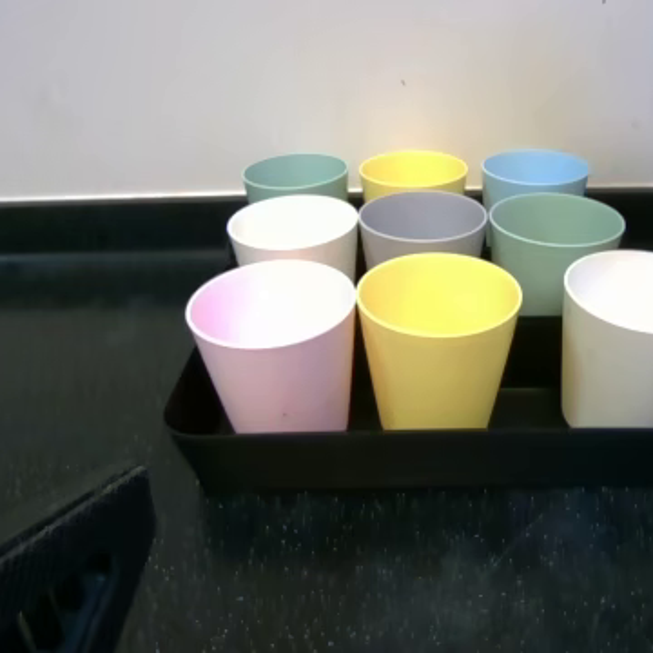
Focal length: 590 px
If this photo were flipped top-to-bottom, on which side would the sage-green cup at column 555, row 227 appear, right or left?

right

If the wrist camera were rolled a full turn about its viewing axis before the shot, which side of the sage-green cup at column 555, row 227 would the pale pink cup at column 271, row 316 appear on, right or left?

left

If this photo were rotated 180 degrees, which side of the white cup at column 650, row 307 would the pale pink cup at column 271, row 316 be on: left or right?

right

